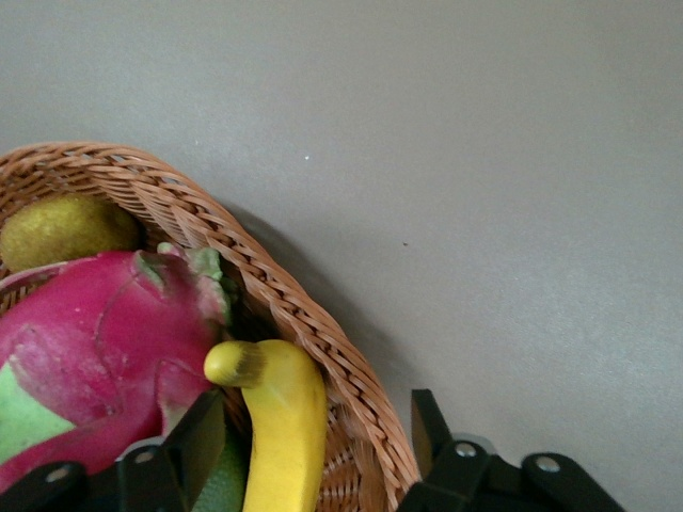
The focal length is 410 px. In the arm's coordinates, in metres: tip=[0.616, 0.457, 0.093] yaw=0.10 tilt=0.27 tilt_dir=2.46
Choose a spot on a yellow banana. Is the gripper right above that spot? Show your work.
Yellow banana: at (279, 378)
Going straight down, the gripper lands at: (334, 388)
Error right in the image: about -0.022 m
Error up in the image: about 0.007 m
Image right, in the arm's axes = (cos(yaw), sin(yaw)) = (cos(0.10), sin(0.10)) = (0.995, 0.100)
Image up, in the arm's axes = (-sin(yaw), cos(yaw)) = (-0.100, 0.995)
Move = error right * image right + error up * image up = -0.022 * (0.995, 0.100) + 0.007 * (-0.100, 0.995) = (-0.023, 0.005) m
Goal = tip + move = (0.616, 0.457) + (-0.023, 0.005) = (0.593, 0.462) m
Distance to move = sqrt((-0.023)^2 + 0.005^2) = 0.024 m
Lined up (within 0.02 m)? 0.024 >= 0.02, so no
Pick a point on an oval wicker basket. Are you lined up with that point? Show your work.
Oval wicker basket: at (370, 468)
Going straight down, the gripper lands at: (334, 388)
Error right in the image: about 0.016 m
Error up in the image: about -0.041 m
Image right, in the arm's axes = (cos(yaw), sin(yaw)) = (cos(0.10), sin(0.10)) = (0.995, 0.100)
Image up, in the arm's axes = (-sin(yaw), cos(yaw)) = (-0.100, 0.995)
Move = error right * image right + error up * image up = 0.016 * (0.995, 0.100) + (-0.041) * (-0.100, 0.995) = (0.020, -0.039) m
Goal = tip + move = (0.616, 0.457) + (0.020, -0.039) = (0.636, 0.418) m
Distance to move = sqrt(0.020^2 + (-0.039)^2) = 0.044 m
Lined up (within 0.02 m)? 0.044 >= 0.02, so no
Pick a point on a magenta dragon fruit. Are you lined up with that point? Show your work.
Magenta dragon fruit: at (108, 344)
Going straight down, the gripper lands at: (334, 388)
Error right in the image: about -0.088 m
Error up in the image: about 0.025 m
Image right, in the arm's axes = (cos(yaw), sin(yaw)) = (cos(0.10), sin(0.10)) = (0.995, 0.100)
Image up, in the arm's axes = (-sin(yaw), cos(yaw)) = (-0.100, 0.995)
Move = error right * image right + error up * image up = -0.088 * (0.995, 0.100) + 0.025 * (-0.100, 0.995) = (-0.090, 0.016) m
Goal = tip + move = (0.616, 0.457) + (-0.090, 0.016) = (0.526, 0.473) m
Distance to move = sqrt((-0.090)^2 + 0.016^2) = 0.091 m
Lined up (within 0.02 m)? 0.091 >= 0.02, so no
